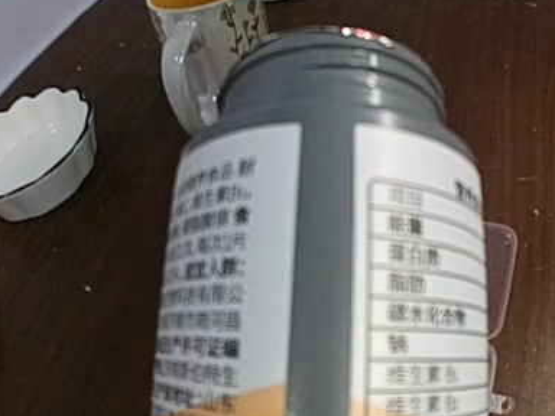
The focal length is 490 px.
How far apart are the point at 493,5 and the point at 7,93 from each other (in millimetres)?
586

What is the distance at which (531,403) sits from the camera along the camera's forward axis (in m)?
0.228

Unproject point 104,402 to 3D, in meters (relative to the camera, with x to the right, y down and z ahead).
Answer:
(-0.106, 0.119, 0.270)

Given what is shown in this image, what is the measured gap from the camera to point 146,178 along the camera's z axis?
0.386 meters

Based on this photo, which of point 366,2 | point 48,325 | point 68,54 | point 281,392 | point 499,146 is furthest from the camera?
point 68,54

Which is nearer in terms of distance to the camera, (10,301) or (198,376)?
(198,376)

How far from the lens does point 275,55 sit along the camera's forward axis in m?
0.074

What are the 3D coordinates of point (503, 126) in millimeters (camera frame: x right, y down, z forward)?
(183, -66, 362)

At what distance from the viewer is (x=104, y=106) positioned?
46.3cm

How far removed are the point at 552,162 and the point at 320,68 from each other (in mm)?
331

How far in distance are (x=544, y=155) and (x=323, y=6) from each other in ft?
1.018

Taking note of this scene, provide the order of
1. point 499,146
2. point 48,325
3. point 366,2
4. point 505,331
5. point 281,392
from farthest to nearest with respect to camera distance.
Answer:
1. point 366,2
2. point 499,146
3. point 48,325
4. point 505,331
5. point 281,392

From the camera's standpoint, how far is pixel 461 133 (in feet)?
1.194

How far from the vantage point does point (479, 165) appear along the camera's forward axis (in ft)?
1.117

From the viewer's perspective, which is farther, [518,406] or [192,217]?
[518,406]

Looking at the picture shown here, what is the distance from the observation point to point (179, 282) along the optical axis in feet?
0.211

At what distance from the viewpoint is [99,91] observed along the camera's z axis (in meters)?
0.483

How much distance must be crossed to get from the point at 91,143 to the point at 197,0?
14.8 centimetres

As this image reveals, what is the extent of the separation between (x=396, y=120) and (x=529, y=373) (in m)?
0.242

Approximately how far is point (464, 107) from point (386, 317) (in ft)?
1.220

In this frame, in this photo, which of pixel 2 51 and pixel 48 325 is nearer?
pixel 48 325

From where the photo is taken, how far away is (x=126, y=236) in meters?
0.351

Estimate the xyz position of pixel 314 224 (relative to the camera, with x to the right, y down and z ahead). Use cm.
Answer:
(0.4, 0.2, 5.6)
